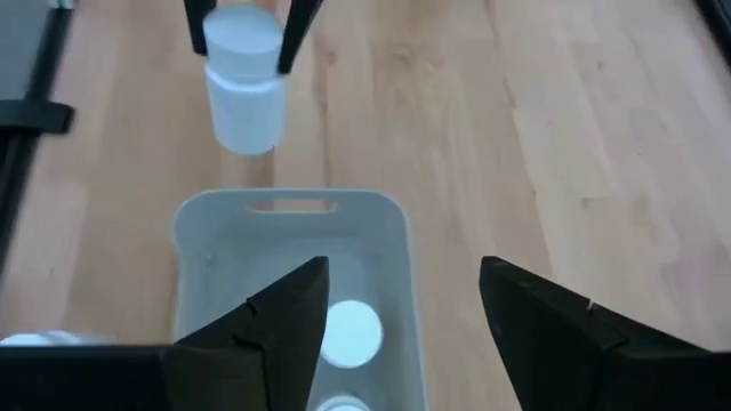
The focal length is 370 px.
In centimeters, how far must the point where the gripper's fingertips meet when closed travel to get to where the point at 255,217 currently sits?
16.5

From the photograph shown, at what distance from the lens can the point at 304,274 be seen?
0.090m

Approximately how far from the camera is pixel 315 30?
0.371 m

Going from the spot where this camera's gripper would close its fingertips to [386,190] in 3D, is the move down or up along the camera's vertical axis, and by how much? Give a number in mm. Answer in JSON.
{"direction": "up", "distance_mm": 33}

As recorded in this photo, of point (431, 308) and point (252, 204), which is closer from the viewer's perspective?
point (252, 204)

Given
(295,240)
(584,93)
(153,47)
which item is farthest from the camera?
(584,93)

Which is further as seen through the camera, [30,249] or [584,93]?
[584,93]

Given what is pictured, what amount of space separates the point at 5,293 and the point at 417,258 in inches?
11.59

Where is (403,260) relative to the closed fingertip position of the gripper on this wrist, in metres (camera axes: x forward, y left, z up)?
(0.119, -0.012, -0.015)

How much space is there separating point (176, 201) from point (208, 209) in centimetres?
8.6

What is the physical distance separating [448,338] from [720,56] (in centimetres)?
49.8

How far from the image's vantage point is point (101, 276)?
26.2 centimetres

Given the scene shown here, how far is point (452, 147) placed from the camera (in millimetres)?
345

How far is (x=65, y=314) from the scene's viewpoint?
0.250 metres

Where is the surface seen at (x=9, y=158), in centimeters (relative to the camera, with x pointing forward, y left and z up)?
(28.2, 27.7, 3.8)

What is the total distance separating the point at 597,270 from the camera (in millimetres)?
322

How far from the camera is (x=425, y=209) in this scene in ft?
1.045

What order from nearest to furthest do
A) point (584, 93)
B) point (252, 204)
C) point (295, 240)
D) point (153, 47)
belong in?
point (252, 204) < point (295, 240) < point (153, 47) < point (584, 93)

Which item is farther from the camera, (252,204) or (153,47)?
(153,47)

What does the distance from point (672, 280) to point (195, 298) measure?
1.310 feet

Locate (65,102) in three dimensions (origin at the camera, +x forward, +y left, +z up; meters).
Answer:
(0.305, 0.253, 0.088)

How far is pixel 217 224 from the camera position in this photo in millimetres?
244

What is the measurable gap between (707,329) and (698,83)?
288 mm

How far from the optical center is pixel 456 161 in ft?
1.115

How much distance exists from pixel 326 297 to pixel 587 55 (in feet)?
1.503

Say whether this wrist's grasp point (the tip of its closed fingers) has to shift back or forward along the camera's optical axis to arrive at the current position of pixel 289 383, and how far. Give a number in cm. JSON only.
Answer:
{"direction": "back", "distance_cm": 3.9}

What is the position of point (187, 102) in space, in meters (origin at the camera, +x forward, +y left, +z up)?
(0.321, 0.158, 0.092)
